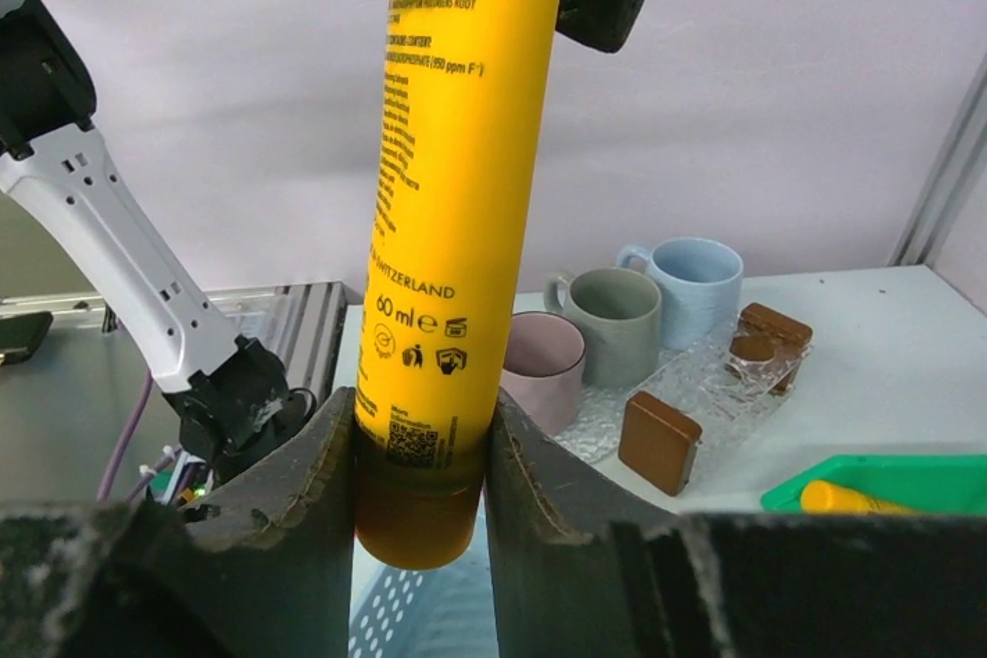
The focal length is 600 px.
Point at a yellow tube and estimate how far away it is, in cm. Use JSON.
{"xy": [469, 39], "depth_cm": 8.4}
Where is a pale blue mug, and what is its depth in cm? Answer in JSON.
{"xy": [694, 300], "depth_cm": 58.8}
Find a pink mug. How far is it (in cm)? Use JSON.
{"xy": [547, 346], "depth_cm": 56.9}
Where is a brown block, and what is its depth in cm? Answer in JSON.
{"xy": [662, 435], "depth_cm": 47.3}
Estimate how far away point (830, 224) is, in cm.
73.2
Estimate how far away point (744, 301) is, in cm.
69.2
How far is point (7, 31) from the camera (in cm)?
36.5
